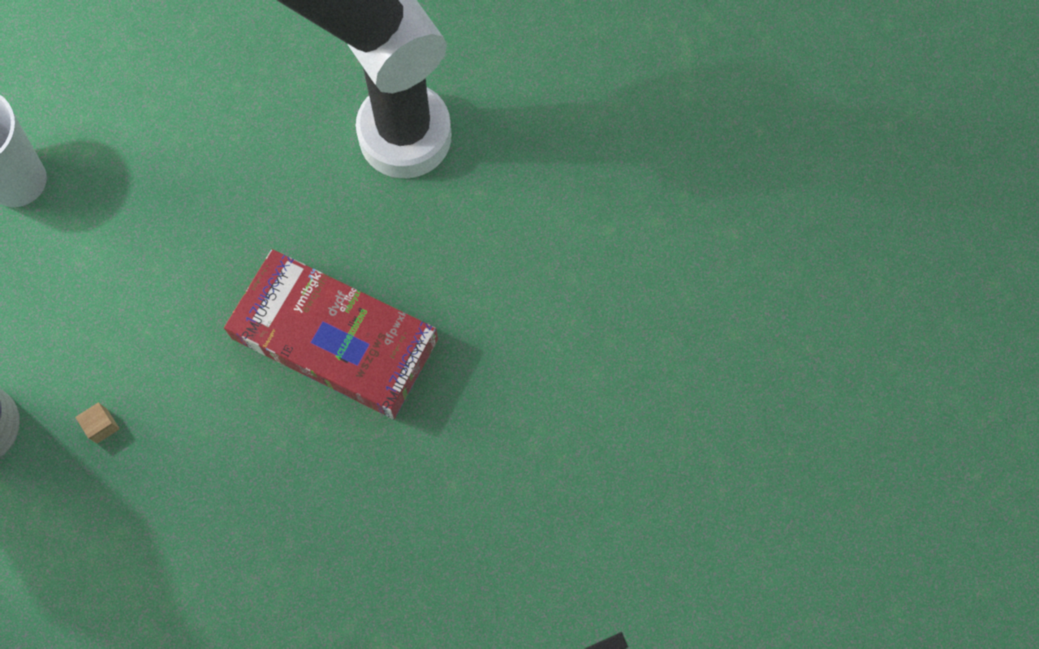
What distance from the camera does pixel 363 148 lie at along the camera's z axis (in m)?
1.103

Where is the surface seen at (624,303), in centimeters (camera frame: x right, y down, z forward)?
(9.9, -1.9, 108.9)

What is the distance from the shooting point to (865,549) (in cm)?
102.2

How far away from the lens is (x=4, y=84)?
3.767ft

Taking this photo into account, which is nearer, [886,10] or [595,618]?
[595,618]

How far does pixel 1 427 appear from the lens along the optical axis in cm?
100.8

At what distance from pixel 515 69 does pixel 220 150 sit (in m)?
0.301

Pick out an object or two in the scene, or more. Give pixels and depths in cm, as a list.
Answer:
- box [332,333]: 103.7 cm

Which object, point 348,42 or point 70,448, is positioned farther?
point 70,448

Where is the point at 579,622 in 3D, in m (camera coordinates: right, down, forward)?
(0.052, 0.257, 0.998)

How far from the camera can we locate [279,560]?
1010mm

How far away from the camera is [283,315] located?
1.042 meters

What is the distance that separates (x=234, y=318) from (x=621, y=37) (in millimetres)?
478

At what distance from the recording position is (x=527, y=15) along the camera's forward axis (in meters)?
1.183

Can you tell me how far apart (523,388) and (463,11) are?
40.1 cm

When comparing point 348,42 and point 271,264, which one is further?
point 271,264

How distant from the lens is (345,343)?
103.5 cm

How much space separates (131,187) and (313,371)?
274 mm
